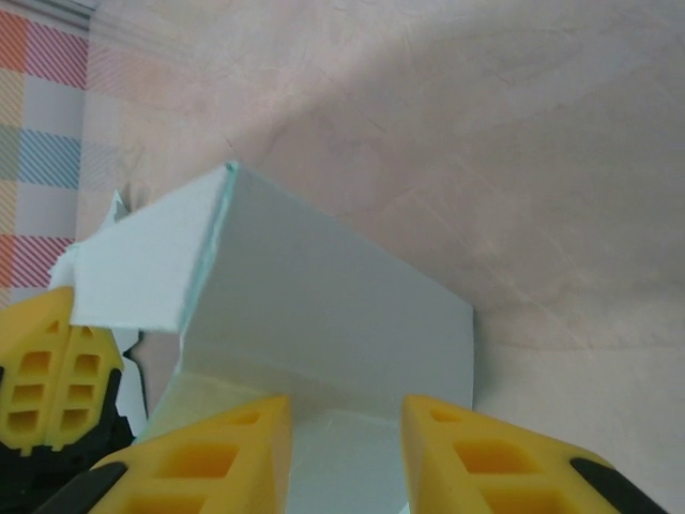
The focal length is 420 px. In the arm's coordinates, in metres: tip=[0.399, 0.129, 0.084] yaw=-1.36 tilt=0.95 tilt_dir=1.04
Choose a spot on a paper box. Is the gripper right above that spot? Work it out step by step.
Paper box: pixel (279, 300)
Where the gripper would land: (498, 377)
Offset right in the image ~ -0.007 m
Offset up in the image ~ 0.025 m
Image right, in the arm's axes = (cos(yaw), sin(yaw)) = (cos(-1.36), sin(-1.36)) = (0.209, -0.978)
Image up, in the arm's axes = (-sin(yaw), cos(yaw)) = (0.978, 0.209)
Move = offset right * image right + offset up * image up = -0.007 * (0.209, -0.978) + 0.025 * (0.978, 0.209) = (0.023, 0.012) m
Goal = tip + move = (0.399, 0.129) + (0.023, 0.012) = (0.422, 0.141) m
Length of the move = sqrt(0.023**2 + 0.012**2) = 0.026 m
Lined up (within 0.02 m)? 0.026 >= 0.02, so no
